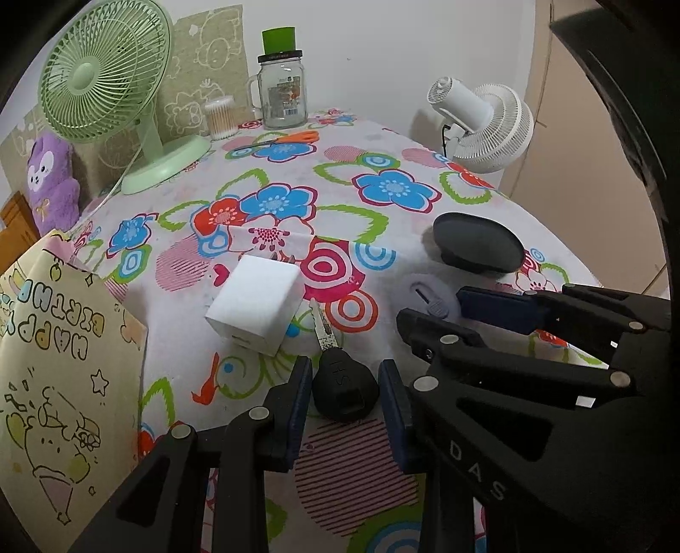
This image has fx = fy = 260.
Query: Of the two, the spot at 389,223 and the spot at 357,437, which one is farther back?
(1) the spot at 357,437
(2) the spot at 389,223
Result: 2
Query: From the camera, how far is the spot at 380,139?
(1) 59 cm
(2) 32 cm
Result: 2
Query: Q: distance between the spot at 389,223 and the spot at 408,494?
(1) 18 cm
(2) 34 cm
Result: 1
